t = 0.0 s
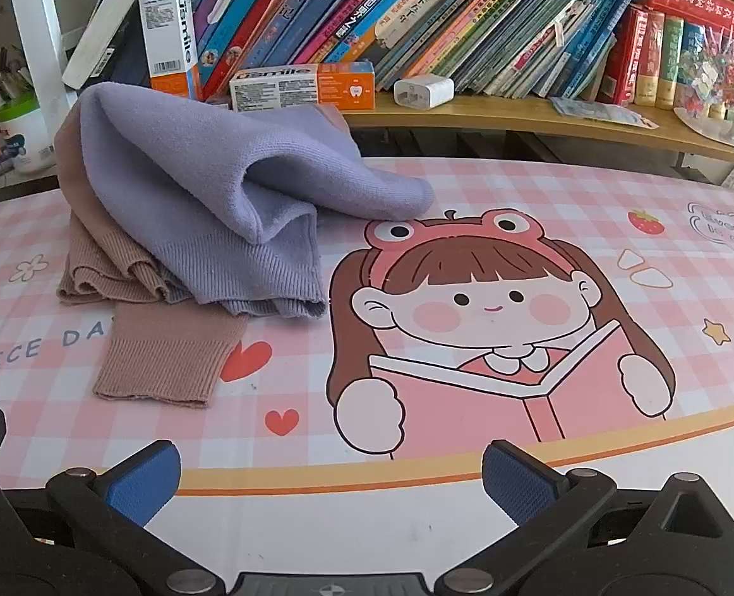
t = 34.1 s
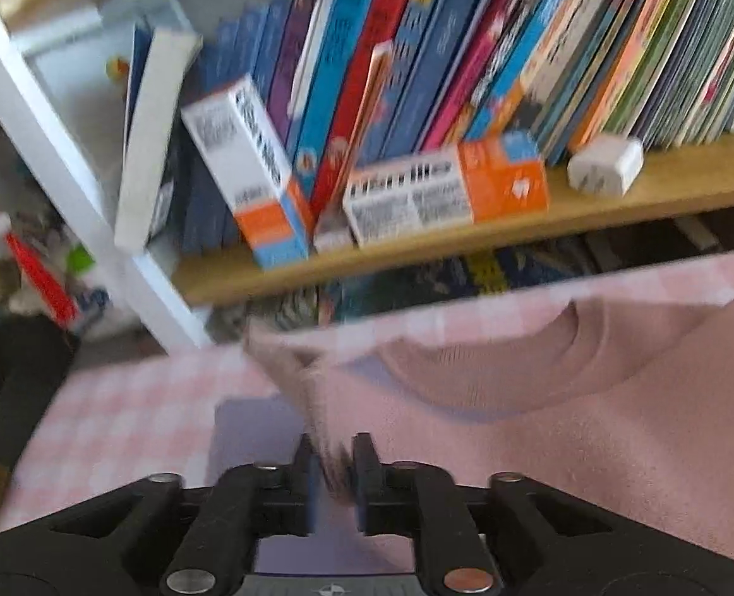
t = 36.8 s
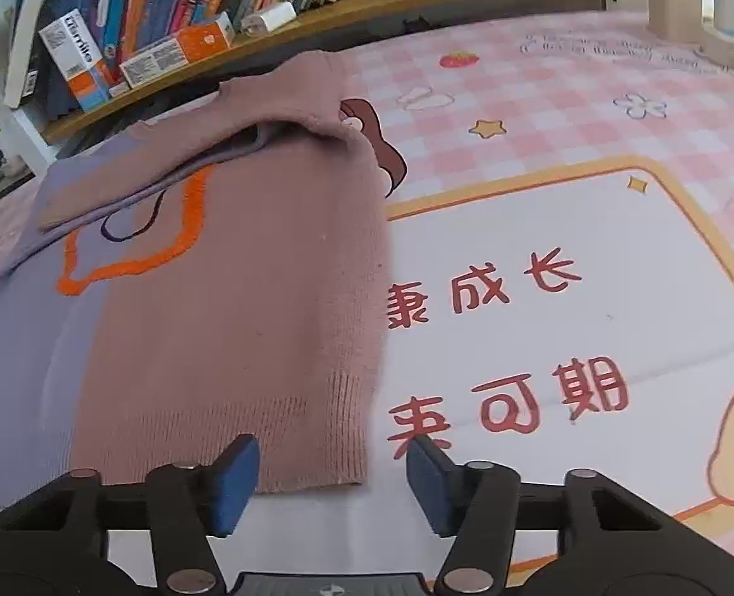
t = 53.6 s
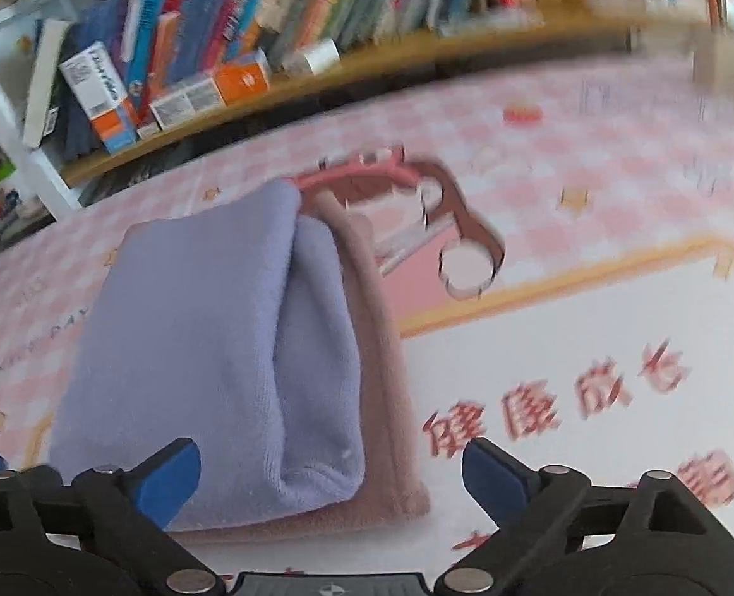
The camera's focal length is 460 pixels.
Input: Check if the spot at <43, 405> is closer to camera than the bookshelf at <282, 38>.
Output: Yes.
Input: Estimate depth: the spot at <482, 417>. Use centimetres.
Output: Approx. 21.1 cm.
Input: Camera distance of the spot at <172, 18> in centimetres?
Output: Approx. 46.3 cm.
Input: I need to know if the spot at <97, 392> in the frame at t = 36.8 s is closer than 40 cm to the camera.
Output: Yes.
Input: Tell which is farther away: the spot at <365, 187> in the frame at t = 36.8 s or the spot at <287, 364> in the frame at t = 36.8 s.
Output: The spot at <365, 187> in the frame at t = 36.8 s.
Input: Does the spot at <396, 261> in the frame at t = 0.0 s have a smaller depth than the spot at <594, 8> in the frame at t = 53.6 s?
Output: Yes.
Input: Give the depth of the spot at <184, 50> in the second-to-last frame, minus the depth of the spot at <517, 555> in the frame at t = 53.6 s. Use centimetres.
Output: 42.9 cm.
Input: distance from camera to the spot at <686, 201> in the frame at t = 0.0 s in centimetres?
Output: Approx. 41.0 cm.
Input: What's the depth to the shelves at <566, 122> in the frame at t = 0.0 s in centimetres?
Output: Approx. 44.8 cm.
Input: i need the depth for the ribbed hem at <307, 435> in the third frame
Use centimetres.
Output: Approx. 17.8 cm.
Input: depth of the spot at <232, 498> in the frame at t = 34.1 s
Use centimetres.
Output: Approx. 7.7 cm.
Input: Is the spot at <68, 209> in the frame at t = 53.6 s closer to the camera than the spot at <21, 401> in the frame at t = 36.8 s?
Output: No.
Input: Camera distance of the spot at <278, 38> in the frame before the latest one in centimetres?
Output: Approx. 48.5 cm.
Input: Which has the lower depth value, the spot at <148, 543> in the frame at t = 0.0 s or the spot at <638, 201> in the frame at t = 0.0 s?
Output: The spot at <148, 543> in the frame at t = 0.0 s.
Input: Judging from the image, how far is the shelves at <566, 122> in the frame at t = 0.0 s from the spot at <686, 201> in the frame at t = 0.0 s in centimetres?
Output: Approx. 15.5 cm.
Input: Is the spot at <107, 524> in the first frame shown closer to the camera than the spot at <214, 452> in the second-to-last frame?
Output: Yes.
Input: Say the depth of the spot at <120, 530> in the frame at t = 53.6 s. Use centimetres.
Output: Approx. 6.2 cm.
